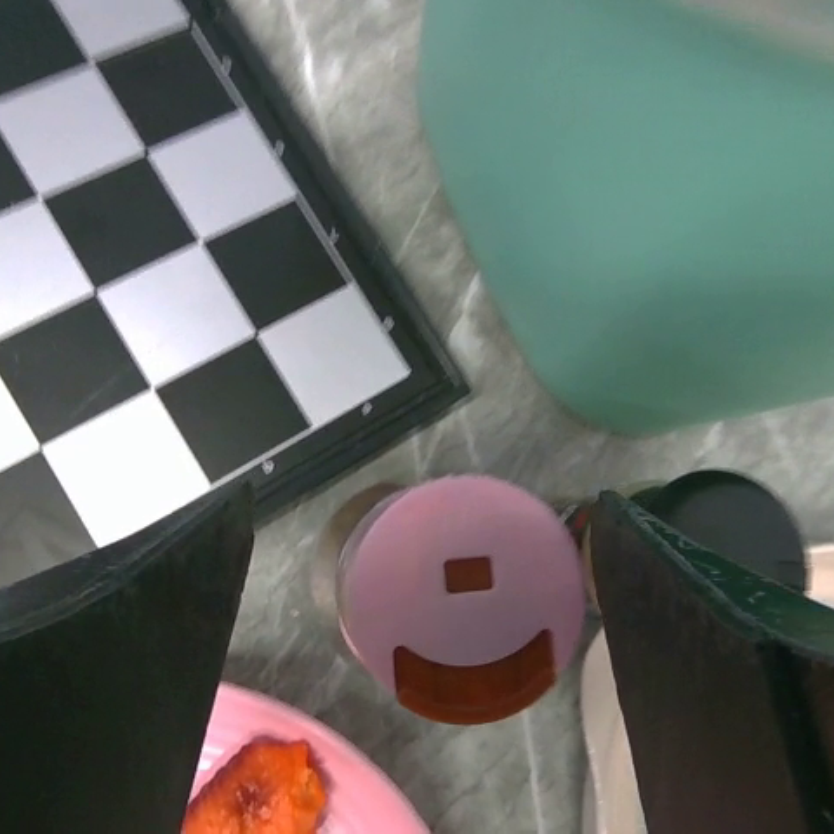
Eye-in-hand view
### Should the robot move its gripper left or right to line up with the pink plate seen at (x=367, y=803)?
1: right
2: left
2

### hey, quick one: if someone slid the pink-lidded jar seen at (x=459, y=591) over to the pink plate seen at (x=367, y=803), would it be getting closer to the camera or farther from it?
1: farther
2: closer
1

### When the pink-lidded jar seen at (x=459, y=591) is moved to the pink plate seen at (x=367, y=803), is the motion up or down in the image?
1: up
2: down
2

